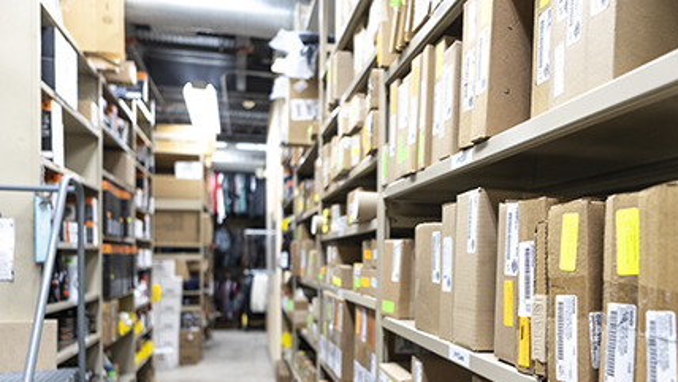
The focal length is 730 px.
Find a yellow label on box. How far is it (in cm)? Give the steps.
Pixel: (628, 241)
Edge pixels: (626, 275), (628, 210)
Size in pixels = sqrt((628 - 626)^2 + (275 - 210)^2) = 65 px
Actual size: about 8.7 cm
Distance = focal length * actual size / size in pixels = 730 * 8.7 / 65 = 97.7 cm
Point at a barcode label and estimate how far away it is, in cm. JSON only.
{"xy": [662, 370], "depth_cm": 88.2}
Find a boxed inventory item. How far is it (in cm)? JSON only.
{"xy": [620, 301], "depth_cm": 98.6}
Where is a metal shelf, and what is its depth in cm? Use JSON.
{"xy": [596, 126], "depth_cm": 126.6}
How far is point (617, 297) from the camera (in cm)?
99.1
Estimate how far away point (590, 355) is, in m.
1.059
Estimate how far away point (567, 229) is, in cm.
110.4
